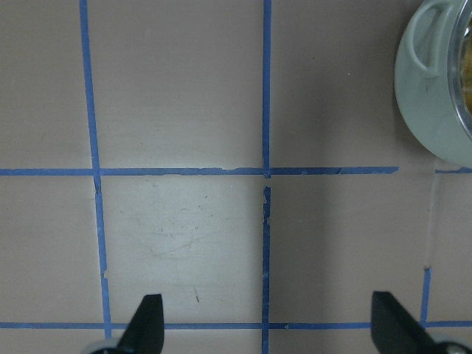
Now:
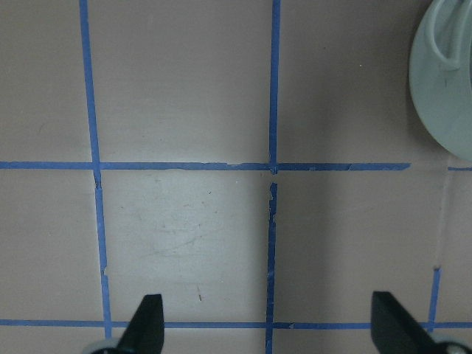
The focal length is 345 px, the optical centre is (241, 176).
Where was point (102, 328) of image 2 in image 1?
[102, 330]
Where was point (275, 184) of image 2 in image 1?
[268, 188]
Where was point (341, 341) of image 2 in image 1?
[335, 341]
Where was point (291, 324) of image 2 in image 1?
[286, 325]
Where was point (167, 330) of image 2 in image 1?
[166, 330]
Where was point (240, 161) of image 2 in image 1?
[234, 166]
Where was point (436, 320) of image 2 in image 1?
[428, 319]
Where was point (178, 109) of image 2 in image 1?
[175, 117]
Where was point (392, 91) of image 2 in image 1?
[380, 97]
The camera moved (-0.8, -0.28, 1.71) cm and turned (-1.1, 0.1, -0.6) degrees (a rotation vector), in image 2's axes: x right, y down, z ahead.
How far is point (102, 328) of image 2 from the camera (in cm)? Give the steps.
In image 1: (102, 330)
Lens distortion: small
Without the rotation = (102, 330) rotated by (1.1, -0.1, 0.6) degrees = (101, 321)
Disparity in y = 321 − 328 = -7 px, too small to triangulate
Depth ≈ 49.7 cm
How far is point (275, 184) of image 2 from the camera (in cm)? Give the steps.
In image 1: (268, 188)
Lens distortion: small
Without the rotation = (268, 188) rotated by (1.1, -0.1, 0.6) degrees = (267, 182)
Disparity in x = 267 − 275 = -8 px, too small to triangulate
Depth ≈ 45.6 cm
